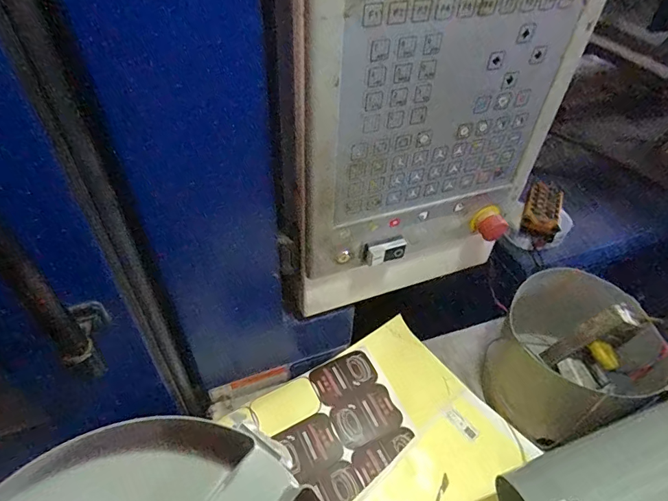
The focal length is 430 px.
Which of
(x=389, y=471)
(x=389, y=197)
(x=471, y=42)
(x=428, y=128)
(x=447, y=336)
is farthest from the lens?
(x=447, y=336)

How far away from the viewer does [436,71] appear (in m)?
0.436

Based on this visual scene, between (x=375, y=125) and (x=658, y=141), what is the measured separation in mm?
1395

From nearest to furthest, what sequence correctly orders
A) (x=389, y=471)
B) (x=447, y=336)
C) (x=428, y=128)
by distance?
(x=428, y=128) → (x=389, y=471) → (x=447, y=336)

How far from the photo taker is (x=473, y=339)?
85.1 centimetres

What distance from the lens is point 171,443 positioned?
0.870 feet

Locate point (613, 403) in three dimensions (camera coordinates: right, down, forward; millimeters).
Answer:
(382, 209, 591)

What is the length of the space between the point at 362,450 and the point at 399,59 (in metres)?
0.564

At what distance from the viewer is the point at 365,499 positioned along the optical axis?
2.062ft

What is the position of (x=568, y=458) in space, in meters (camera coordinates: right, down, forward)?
(0.273, 0.242, 0.504)

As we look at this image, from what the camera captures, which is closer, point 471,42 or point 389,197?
point 471,42

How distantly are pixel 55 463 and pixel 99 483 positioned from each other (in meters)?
0.027

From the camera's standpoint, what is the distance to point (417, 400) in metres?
0.770

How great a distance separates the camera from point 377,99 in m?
0.431

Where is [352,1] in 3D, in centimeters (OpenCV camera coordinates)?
(1.5, -20.4, 35.4)

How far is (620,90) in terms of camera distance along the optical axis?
1.682m

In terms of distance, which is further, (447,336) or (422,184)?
(447,336)

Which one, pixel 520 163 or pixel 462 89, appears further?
pixel 520 163

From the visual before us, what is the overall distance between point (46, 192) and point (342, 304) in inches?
16.99

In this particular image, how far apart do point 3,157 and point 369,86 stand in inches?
11.91

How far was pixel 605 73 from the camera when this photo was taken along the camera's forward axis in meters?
1.620

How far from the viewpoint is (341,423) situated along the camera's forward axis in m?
0.703

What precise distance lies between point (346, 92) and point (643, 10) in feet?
5.244
